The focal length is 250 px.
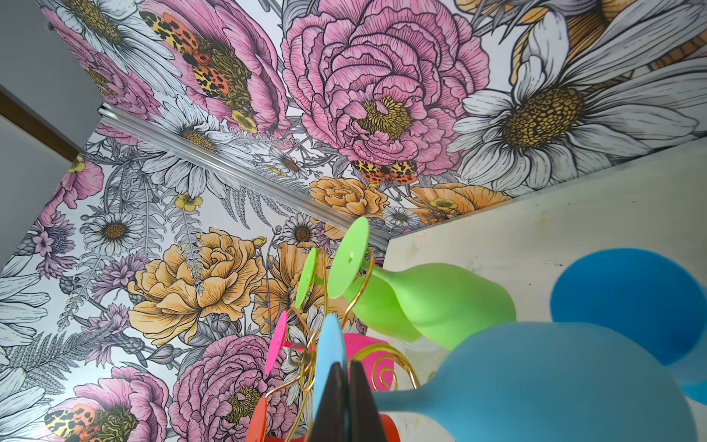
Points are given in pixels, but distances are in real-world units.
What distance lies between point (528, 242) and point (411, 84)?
317mm

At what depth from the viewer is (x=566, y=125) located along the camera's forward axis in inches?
13.28

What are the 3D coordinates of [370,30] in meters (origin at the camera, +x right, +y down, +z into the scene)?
(0.030, -0.241, 0.313)

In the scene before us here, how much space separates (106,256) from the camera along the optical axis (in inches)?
25.85

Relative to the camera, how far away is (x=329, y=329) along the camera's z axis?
0.122 m

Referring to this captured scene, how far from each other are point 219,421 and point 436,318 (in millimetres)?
767

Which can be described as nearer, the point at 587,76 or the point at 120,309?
the point at 587,76

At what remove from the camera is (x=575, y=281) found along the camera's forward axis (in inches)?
8.47

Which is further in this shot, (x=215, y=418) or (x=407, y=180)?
(x=215, y=418)

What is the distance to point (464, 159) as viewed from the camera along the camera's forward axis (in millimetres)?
457

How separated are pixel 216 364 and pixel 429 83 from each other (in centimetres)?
81.8

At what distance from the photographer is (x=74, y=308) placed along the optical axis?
618mm

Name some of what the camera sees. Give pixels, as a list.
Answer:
- blue wine glass (554,382)

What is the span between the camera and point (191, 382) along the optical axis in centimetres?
68.2

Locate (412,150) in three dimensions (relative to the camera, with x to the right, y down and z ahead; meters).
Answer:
(0.130, -0.151, 0.481)

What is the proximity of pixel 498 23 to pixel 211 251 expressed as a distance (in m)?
0.792

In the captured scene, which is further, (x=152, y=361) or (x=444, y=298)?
(x=152, y=361)

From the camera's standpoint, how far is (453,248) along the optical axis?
1.950 ft
